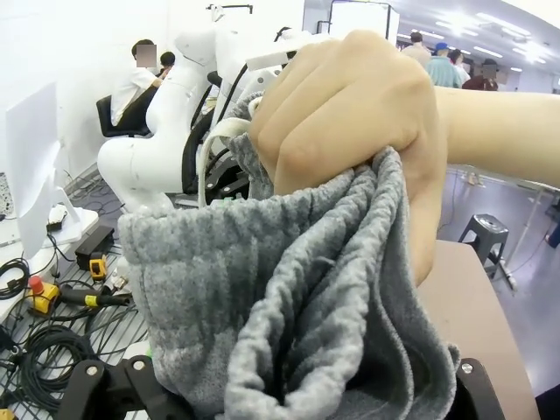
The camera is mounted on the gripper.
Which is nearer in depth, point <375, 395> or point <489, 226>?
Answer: point <375, 395>
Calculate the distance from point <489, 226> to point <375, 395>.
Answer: 2.296m
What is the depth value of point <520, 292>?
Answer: 1.868m
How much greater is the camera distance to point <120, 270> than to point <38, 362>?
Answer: 0.225m
